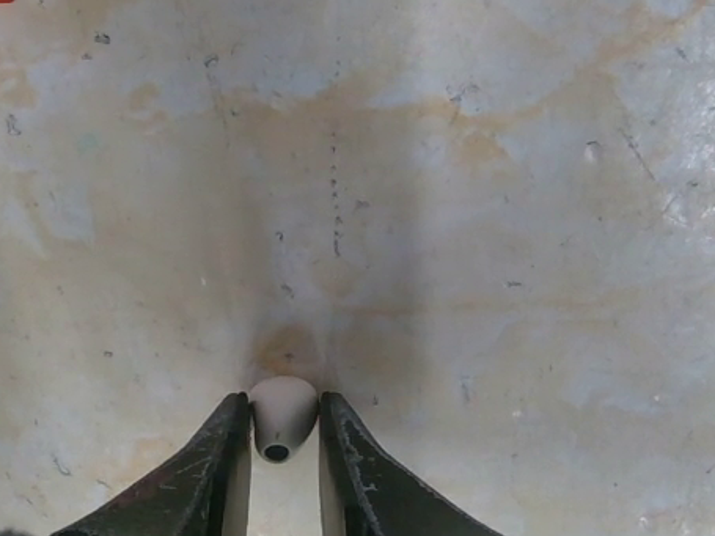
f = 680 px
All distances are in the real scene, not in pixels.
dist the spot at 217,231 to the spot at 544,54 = 6.9cm
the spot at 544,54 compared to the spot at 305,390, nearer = the spot at 544,54
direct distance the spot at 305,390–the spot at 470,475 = 4.1cm
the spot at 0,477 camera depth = 17.4cm
